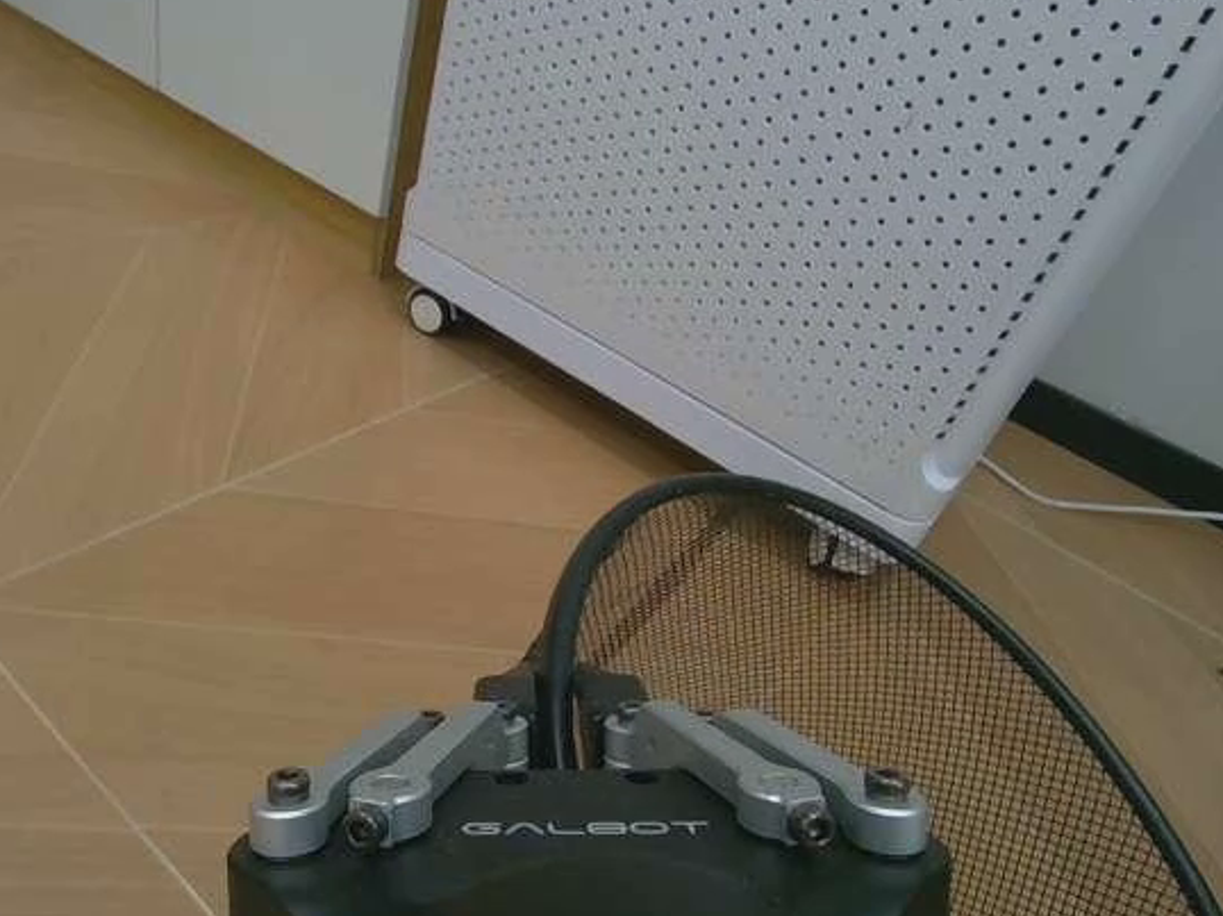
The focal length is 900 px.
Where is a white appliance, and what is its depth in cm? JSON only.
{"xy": [803, 180], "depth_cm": 62.9}
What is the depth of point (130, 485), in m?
0.662
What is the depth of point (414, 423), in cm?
81.5
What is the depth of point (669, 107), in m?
0.672
